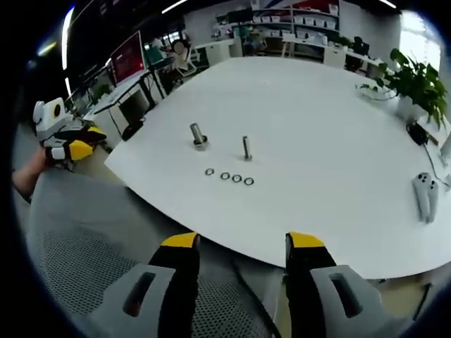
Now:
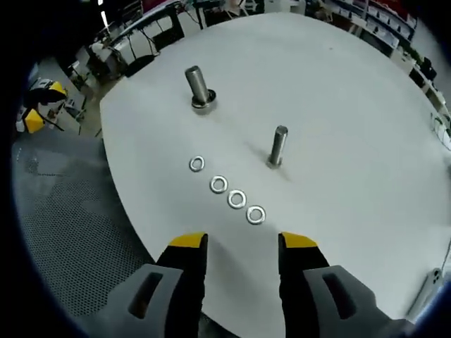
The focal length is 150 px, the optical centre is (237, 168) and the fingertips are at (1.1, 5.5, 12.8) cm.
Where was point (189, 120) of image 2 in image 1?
[195, 155]
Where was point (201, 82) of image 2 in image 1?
[199, 131]
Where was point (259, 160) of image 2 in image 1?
[240, 160]
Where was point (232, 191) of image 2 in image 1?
[232, 175]
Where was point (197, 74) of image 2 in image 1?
[196, 127]
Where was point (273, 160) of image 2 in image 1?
[247, 156]
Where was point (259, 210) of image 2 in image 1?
[248, 178]
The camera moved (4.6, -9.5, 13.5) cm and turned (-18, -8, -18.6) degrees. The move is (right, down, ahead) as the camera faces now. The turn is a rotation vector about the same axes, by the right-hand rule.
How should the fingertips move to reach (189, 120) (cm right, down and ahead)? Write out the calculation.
Same point in image 1: (195, 155)
Lens distortion: small
Corrected for the turn = (195, 155) rotated by (18, 8, 18.6) degrees = (229, 96)
Parallax in x = 229 - 189 = 40 px
Pixels from centre = 229 - 237 = -8 px
Depth = (focal length × move right - pixels from centre × move ahead) / parallax = (150 × 4.6 - (-8) × 13.5) / 40 = (690 - (-108)) / 40 = 798 / 40 = 19.9 cm
Right of the camera ≈ -6.8 cm
Down from the camera ≈ -6.9 cm
From the fingertips = (right, down, depth) - fingertips = (-6.8, -6.9, 19.9) - (1.1, 5.5, 12.8) = (-7.9, -12.4, 7.1) cm
Would closing now pinch that exact spot? no
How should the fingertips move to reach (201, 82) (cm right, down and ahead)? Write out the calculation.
Same point in image 1: (199, 131)
Lens distortion: too large to triangulate
Estimated depth ≈ 15.4 cm
Right of the camera ≈ -4.3 cm
Down from the camera ≈ -10.4 cm
From the fingertips = (right, down, depth) - fingertips = (-4.3, -10.4, 15.4) - (1.1, 5.5, 12.8) = (-5.4, -15.9, 2.6) cm
Would closing now pinch that exact spot? no
